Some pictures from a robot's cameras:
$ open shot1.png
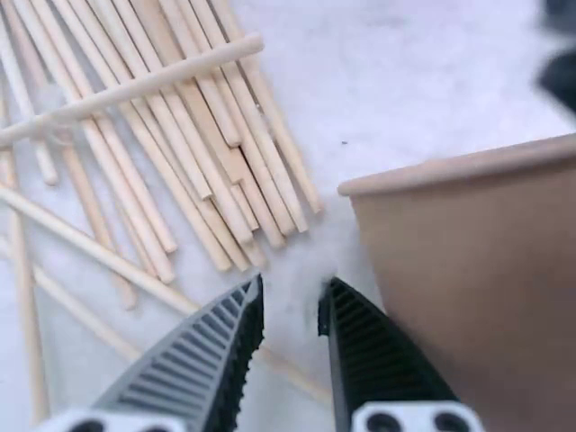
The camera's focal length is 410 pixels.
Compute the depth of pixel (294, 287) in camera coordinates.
About 6 in
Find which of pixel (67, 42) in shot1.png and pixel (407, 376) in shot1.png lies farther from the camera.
Pixel (67, 42) in shot1.png
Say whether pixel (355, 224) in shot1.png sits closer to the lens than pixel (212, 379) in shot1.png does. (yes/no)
No
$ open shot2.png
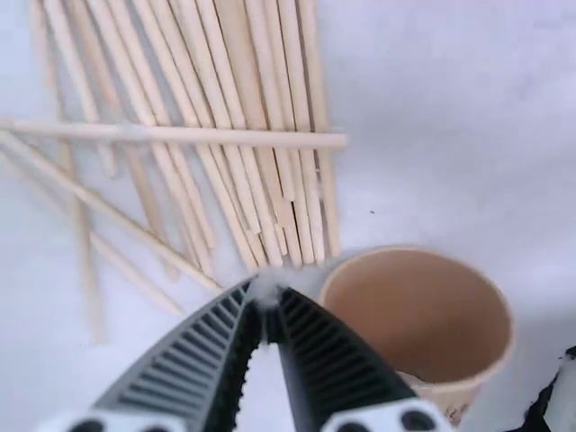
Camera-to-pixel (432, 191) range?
About 7 in
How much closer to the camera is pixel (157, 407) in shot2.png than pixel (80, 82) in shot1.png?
3 in
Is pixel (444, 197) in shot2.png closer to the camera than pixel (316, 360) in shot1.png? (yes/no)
No
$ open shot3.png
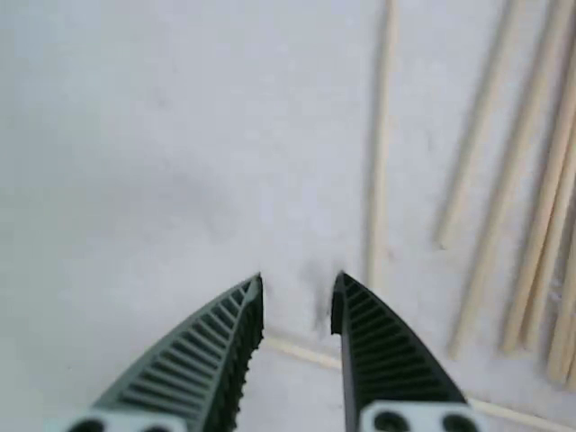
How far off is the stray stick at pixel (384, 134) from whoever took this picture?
About 7 in
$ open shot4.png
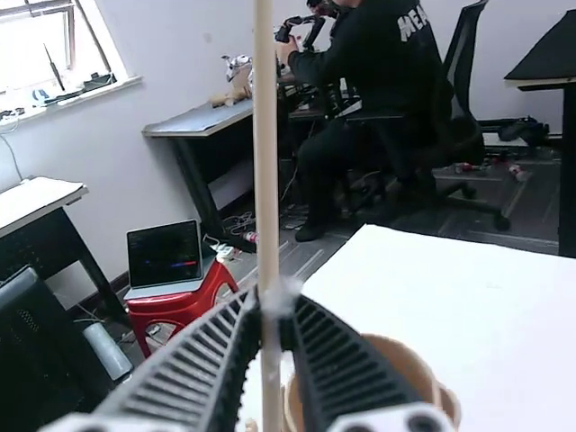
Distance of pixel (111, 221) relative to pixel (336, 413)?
About 83 in
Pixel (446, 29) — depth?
About 87 in
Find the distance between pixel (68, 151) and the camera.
About 73 in
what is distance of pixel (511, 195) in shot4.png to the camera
About 78 in
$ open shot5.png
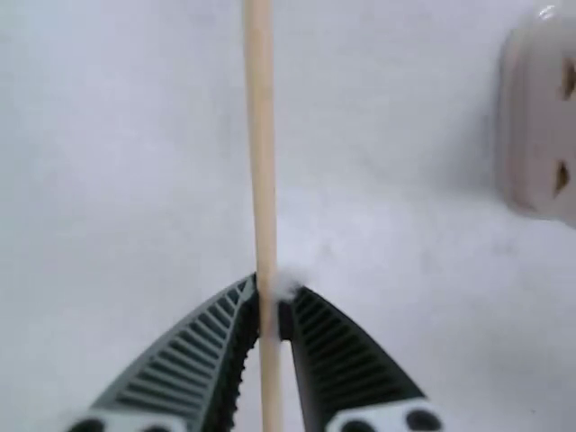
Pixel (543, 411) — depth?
About 7 in
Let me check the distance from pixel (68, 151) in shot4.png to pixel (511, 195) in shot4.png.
About 82 in
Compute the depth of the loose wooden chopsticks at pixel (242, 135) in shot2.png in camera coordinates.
About 6 in
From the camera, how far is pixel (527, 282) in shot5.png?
About 7 in
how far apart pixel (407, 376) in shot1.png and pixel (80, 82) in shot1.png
About 6 in
